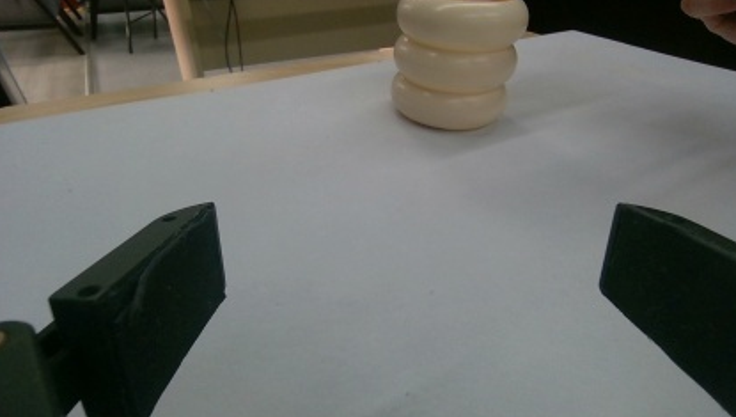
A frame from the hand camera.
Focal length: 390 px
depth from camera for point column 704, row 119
15in
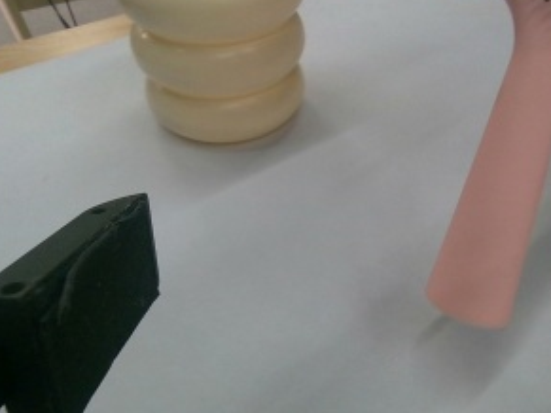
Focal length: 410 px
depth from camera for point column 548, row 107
5in
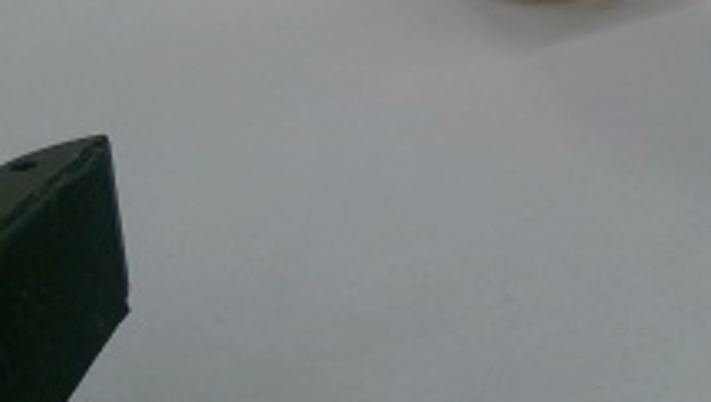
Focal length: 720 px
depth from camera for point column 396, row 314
7in
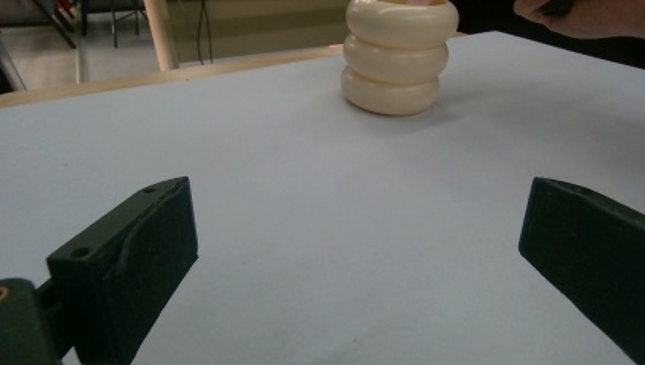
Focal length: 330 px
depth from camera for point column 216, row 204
9in
